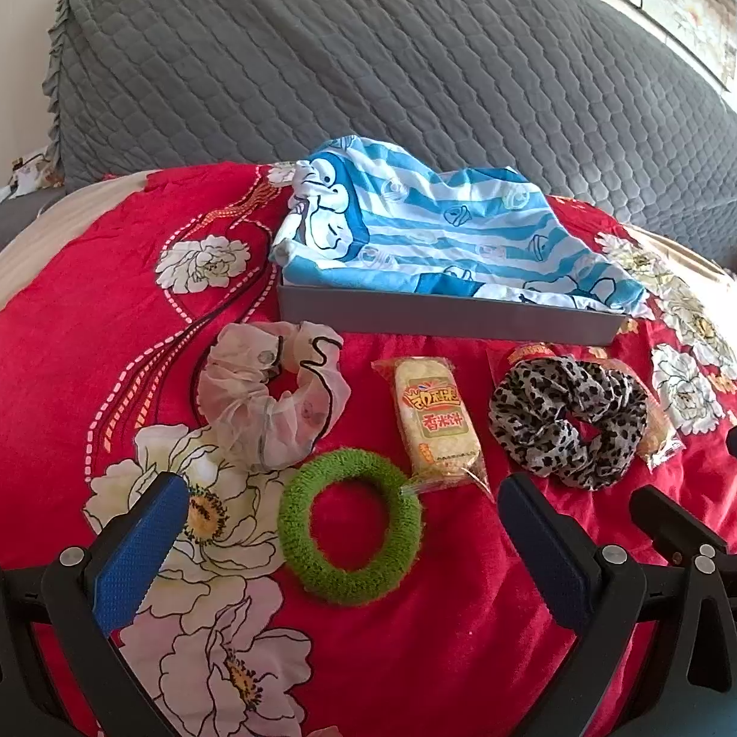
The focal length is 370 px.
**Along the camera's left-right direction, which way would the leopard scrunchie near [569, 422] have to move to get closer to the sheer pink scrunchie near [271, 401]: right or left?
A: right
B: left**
B: left

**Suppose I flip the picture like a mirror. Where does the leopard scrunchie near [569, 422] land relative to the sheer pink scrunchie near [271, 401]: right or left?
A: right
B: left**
B: left

